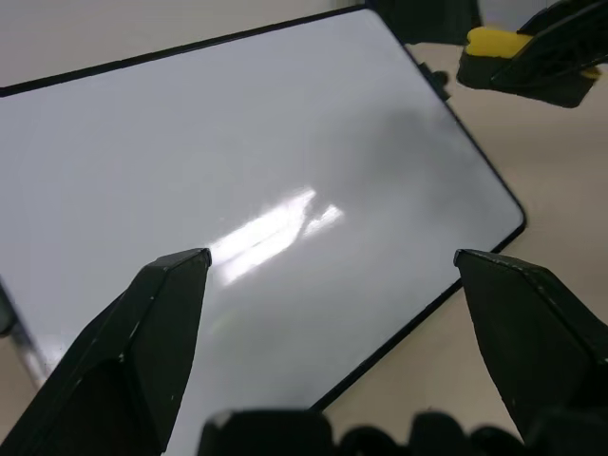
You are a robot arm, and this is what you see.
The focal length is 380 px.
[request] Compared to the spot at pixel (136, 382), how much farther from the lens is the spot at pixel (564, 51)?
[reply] Depth difference is 11.0 centimetres.
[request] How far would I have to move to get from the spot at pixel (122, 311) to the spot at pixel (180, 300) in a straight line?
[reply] That's roughly 1.6 centimetres.
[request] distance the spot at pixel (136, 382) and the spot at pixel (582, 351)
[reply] Looks like 7.4 centimetres.
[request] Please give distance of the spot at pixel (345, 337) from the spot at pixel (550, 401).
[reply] ~11.9 centimetres
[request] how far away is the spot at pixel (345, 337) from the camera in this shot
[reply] Roughly 18.1 centimetres.
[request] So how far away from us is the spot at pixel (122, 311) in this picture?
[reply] The camera is 6.6 centimetres from the spot at pixel (122, 311).
